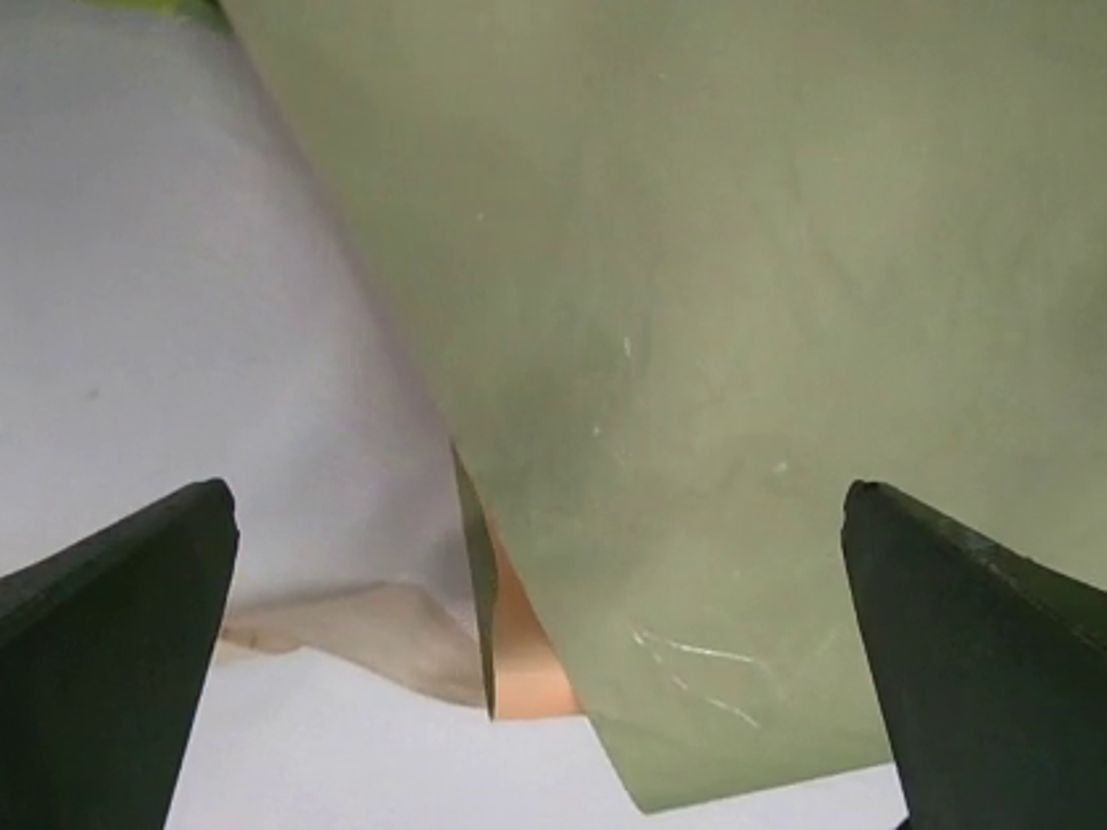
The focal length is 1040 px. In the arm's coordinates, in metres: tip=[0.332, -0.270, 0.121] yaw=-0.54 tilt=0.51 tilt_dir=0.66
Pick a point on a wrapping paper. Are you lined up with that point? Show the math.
Wrapping paper: pixel (799, 117)
Going straight down, the gripper lands at: (455, 293)
Error right in the picture ≈ 0.080 m
Error up in the picture ≈ 0.038 m
Picture right, in the arm's axes = (cos(yaw), sin(yaw)) = (cos(-0.54), sin(-0.54)) = (0.858, -0.514)
Picture up, in the arm's axes = (-sin(yaw), cos(yaw)) = (0.514, 0.858)
Move = error right · picture right + error up · picture up = 0.080 · (0.858, -0.514) + 0.038 · (0.514, 0.858) = (0.088, -0.009) m
New position = tip + move = (0.332, -0.270) + (0.088, -0.009) = (0.420, -0.279) m
Distance to move = √(0.088² + (-0.009)²) = 0.088 m
Lined up (within 0.02 m)? 0.088 ≥ 0.02, so no
